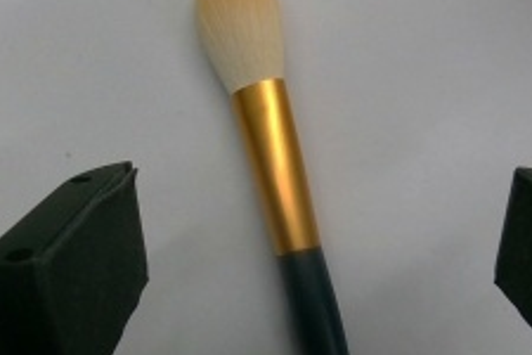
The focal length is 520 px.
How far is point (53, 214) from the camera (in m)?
0.09
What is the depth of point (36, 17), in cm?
14.2
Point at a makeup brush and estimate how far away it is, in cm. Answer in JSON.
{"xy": [239, 20], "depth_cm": 13.8}
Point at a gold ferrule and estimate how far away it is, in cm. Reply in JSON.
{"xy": [261, 100], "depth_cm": 13.8}
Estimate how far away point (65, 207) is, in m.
0.09
